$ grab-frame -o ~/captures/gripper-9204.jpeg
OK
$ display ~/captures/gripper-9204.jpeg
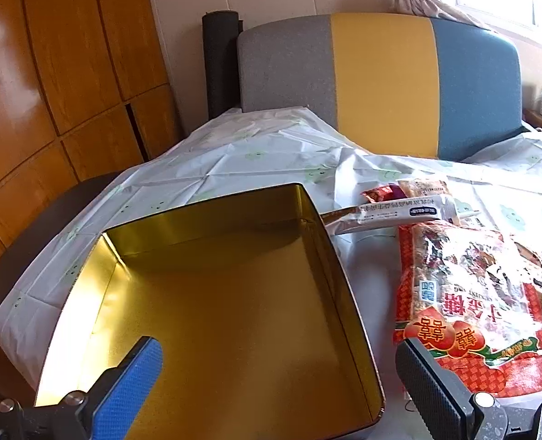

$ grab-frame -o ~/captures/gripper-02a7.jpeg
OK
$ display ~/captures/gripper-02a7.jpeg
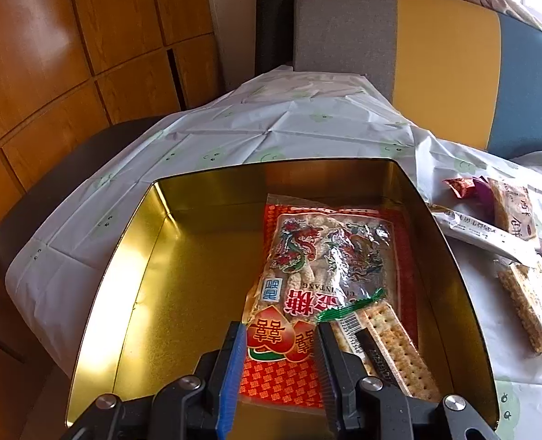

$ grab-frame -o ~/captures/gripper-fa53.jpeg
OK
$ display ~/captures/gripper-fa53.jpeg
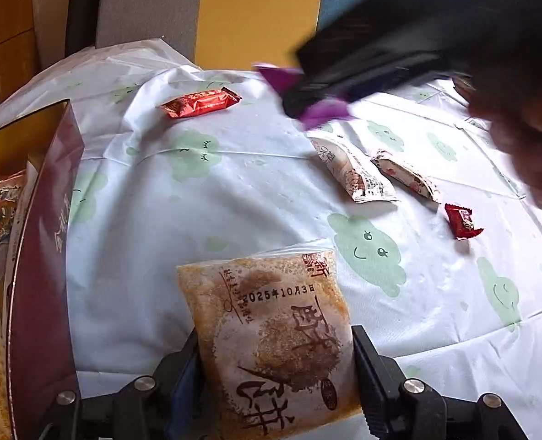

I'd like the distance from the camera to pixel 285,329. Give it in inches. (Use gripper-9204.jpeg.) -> 9.1
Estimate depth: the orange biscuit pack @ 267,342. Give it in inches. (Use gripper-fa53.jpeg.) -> 3.5
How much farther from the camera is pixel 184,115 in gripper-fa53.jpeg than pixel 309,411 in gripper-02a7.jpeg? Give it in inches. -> 3.6
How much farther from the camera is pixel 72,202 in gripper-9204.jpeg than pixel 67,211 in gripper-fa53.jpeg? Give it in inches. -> 19.4
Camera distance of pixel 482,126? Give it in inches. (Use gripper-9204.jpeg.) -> 30.2
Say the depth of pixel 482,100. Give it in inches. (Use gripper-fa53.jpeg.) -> 3.3
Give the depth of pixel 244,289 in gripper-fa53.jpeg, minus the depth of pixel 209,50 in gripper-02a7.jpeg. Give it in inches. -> -43.6
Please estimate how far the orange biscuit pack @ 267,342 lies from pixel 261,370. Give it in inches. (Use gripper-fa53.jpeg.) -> 0.4
